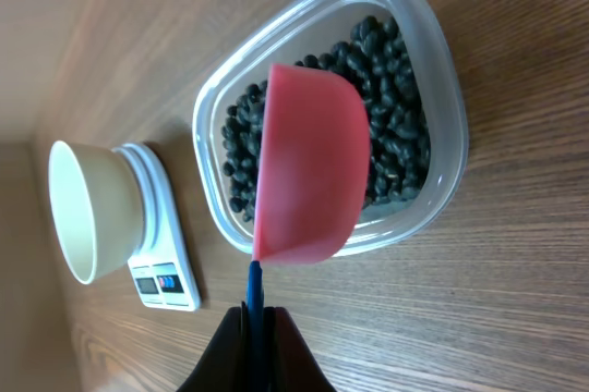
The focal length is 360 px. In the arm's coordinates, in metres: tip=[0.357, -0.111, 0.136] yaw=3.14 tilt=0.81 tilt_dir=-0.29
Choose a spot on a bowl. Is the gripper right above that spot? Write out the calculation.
Bowl: at (314, 22)
Spot straight below the gripper: (449, 217)
Error right in the picture ~ -0.051 m
Error up in the picture ~ 0.100 m
Picture right, in the arm's axes = (cos(yaw), sin(yaw)) = (cos(3.14), sin(3.14)) = (-1.000, 0.002)
Picture up, in the arm's axes = (-sin(yaw), cos(yaw)) = (-0.002, -1.000)
Move = error right * picture right + error up * picture up = -0.051 * (-1.000, 0.002) + 0.100 * (-0.002, -1.000) = (0.051, -0.100) m
New position = tip + move = (0.357, -0.111) + (0.051, -0.100) = (0.408, -0.211) m
Distance to move = sqrt(0.051**2 + (-0.100)**2) = 0.112 m
Lined up (within 0.02 m)? 0.112 >= 0.02, so no
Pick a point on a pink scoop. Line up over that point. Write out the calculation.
Pink scoop: at (314, 148)
Spot straight below the gripper: (449, 217)
Error right in the picture ~ 0.000 m
Error up in the picture ~ 0.046 m
Picture right, in the arm's axes = (cos(yaw), sin(yaw)) = (cos(3.14), sin(3.14)) = (-1.000, 0.002)
Picture up, in the arm's axes = (-sin(yaw), cos(yaw)) = (-0.002, -1.000)
Move = error right * picture right + error up * picture up = 0.000 * (-1.000, 0.002) + 0.046 * (-0.002, -1.000) = (0.000, -0.046) m
New position = tip + move = (0.357, -0.111) + (0.000, -0.046) = (0.357, -0.157) m
Distance to move = sqrt(0.000**2 + (-0.046)**2) = 0.046 m
Already lined up (within 0.02 m)? 0.046 >= 0.02, so no
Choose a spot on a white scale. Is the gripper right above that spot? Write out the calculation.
White scale: at (159, 266)
Spot straight below the gripper: (449, 217)
Error right in the picture ~ -0.318 m
Error up in the picture ~ -0.127 m
Picture right, in the arm's axes = (cos(yaw), sin(yaw)) = (cos(3.14), sin(3.14)) = (-1.000, 0.002)
Picture up, in the arm's axes = (-sin(yaw), cos(yaw)) = (-0.002, -1.000)
Move = error right * picture right + error up * picture up = -0.318 * (-1.000, 0.002) + (-0.127) * (-0.002, -1.000) = (0.318, 0.126) m
New position = tip + move = (0.357, -0.111) + (0.318, 0.126) = (0.675, 0.015) m
Distance to move = sqrt(0.318**2 + 0.126**2) = 0.342 m
Lined up (within 0.02 m)? 0.342 >= 0.02, so no
